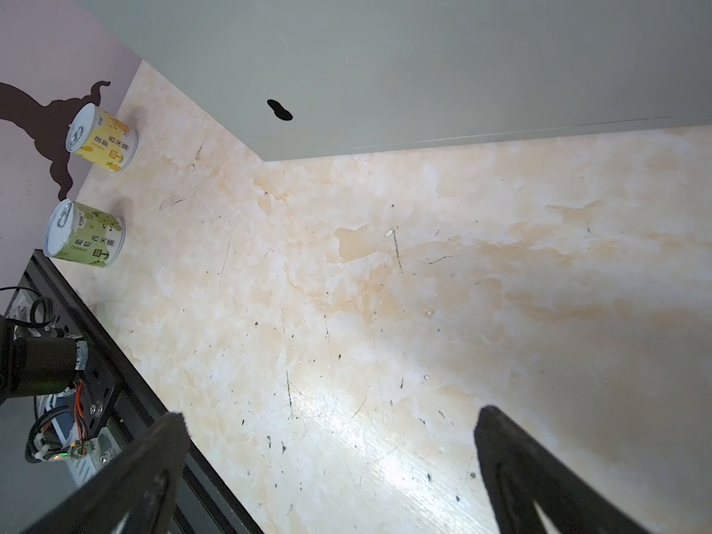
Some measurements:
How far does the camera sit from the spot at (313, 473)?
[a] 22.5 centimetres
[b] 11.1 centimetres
a

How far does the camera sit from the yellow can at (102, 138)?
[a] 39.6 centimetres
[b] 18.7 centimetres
a

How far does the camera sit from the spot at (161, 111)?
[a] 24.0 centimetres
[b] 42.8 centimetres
b

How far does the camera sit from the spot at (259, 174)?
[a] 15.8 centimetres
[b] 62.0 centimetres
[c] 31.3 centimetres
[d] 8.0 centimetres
c

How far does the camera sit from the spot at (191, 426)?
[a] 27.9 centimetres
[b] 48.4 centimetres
a

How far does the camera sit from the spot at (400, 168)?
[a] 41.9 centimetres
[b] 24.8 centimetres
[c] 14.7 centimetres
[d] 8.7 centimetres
b

